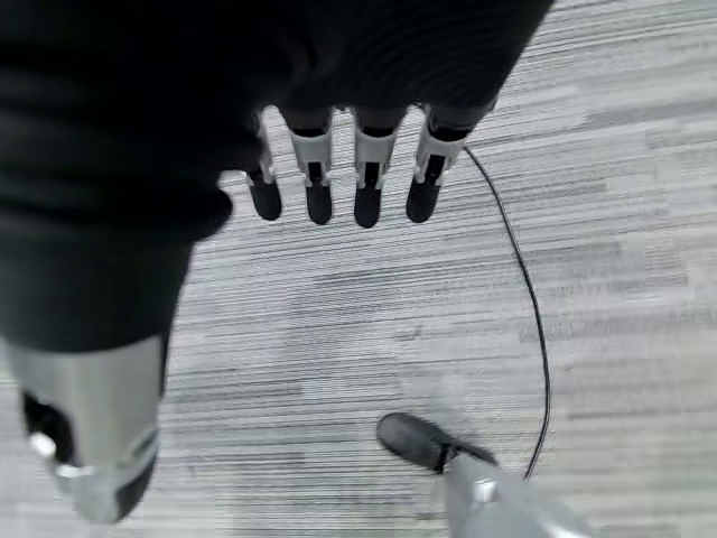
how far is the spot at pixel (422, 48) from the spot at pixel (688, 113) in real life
71.1 centimeters
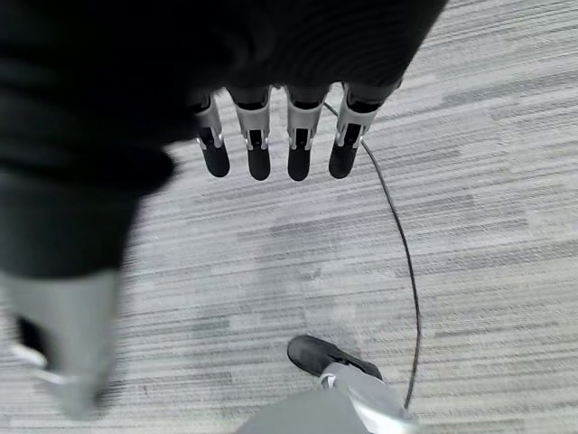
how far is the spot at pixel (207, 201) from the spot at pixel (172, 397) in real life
41.2 centimeters
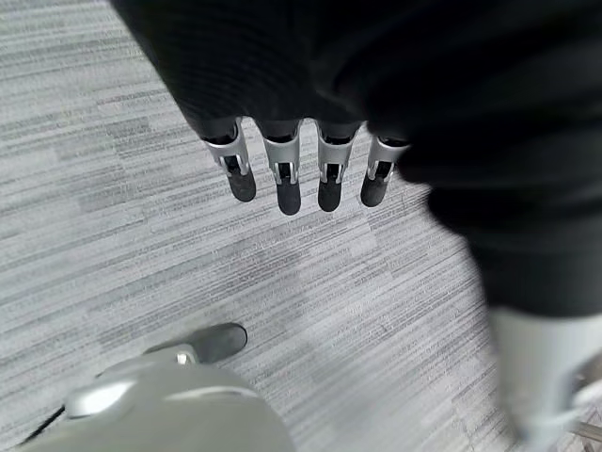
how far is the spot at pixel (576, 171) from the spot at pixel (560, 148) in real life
0.7 centimeters
